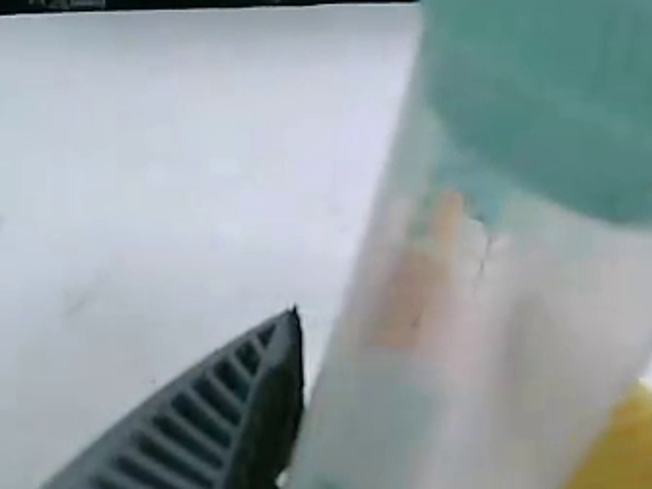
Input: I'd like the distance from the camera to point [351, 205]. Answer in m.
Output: That's 0.358 m.
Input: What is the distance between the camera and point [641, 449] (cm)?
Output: About 10.2 cm from the camera.
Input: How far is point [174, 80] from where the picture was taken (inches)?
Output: Roughly 16.4 in from the viewpoint.
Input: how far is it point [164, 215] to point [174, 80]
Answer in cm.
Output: About 9.4 cm, straight-line.
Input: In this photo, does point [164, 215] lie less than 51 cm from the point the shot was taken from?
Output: Yep.
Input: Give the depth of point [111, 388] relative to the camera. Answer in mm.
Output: It's about 290 mm away.
